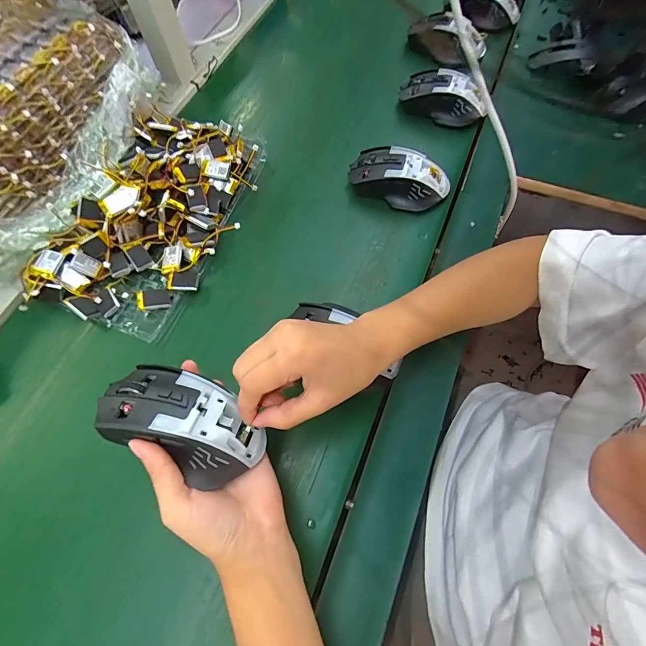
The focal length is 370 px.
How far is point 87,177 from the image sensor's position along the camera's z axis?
42.7cm

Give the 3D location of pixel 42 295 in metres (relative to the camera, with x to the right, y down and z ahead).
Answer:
(-0.293, -0.028, 0.388)

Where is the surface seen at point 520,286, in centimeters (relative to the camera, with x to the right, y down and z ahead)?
(18.8, -3.5, 35.4)

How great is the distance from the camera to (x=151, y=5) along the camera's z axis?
1.490 ft

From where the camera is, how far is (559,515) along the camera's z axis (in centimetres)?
30.6

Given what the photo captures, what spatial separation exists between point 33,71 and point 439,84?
45.6cm

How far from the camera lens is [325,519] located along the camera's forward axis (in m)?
0.305

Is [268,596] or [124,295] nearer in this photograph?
[268,596]

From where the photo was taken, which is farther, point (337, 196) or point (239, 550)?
point (337, 196)

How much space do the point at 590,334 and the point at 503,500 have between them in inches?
7.72

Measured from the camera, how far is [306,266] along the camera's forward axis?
0.424 meters

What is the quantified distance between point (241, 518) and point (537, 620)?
0.278 metres

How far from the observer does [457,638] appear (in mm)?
388

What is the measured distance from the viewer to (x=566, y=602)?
10.97 inches

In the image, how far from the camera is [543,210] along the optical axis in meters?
0.459

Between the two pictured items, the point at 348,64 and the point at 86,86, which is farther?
the point at 348,64

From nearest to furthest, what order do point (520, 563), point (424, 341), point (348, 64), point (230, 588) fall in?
point (230, 588), point (424, 341), point (520, 563), point (348, 64)

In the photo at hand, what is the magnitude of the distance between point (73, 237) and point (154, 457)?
0.964ft

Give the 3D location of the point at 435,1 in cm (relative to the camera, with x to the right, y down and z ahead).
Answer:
(19.5, -55.6, 64.3)

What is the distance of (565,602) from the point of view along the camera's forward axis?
280mm

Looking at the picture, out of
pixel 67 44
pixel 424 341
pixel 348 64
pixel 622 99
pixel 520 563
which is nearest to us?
pixel 424 341

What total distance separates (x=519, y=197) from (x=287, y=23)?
69.3 cm

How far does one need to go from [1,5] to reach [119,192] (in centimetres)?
30.7
